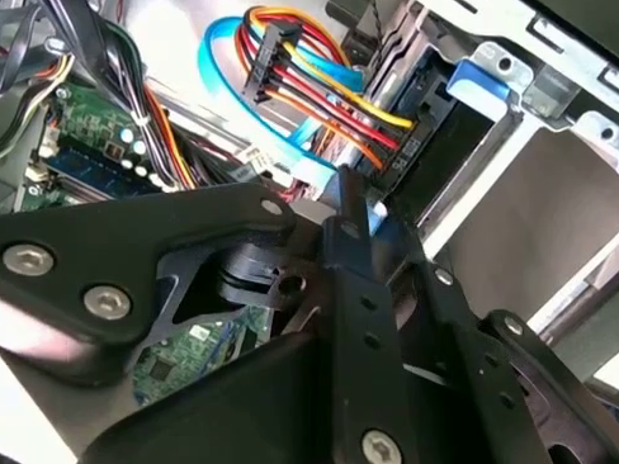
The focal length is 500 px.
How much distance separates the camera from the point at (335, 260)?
10.3 centimeters.
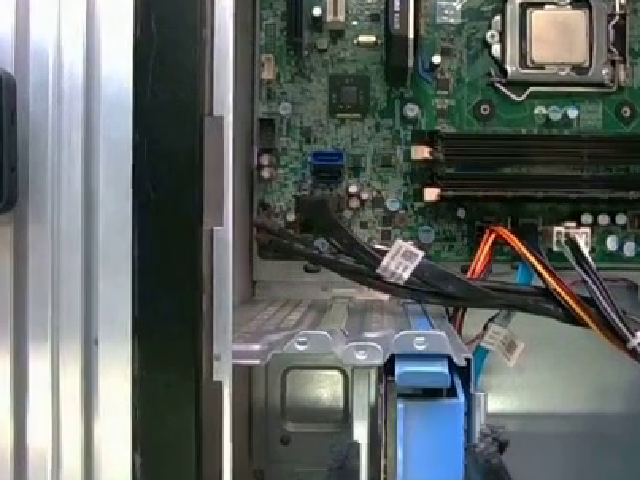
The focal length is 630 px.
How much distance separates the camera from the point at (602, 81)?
31.2 centimeters.
